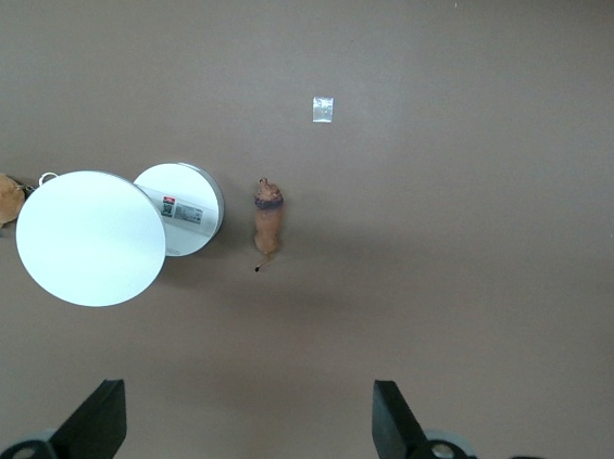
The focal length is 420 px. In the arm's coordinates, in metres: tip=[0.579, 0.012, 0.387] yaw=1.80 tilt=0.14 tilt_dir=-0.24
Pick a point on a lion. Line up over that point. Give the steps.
Lion: at (270, 220)
Spot straight below the gripper: (288, 214)
Gap right in the image ≈ -0.020 m
Gap up in the image ≈ 0.001 m
Image right, in the arm's axes = (cos(yaw), sin(yaw)) = (cos(1.80), sin(1.80)) = (-0.227, 0.974)
Image up, in the arm's axes = (-sin(yaw), cos(yaw)) = (-0.974, -0.227)
Move = gap right × image right + gap up × image up = -0.020 × (-0.227, 0.974) + 0.001 × (-0.974, -0.227) = (0.004, -0.020) m
Target = tip + move = (0.579, 0.012) + (0.004, -0.020) = (0.583, -0.008) m
Length of the move = √(0.004² + (-0.020)²) = 0.02040 m
Lined up before the move (within 0.02 m)? 0.02040 ≥ 0.02, so no
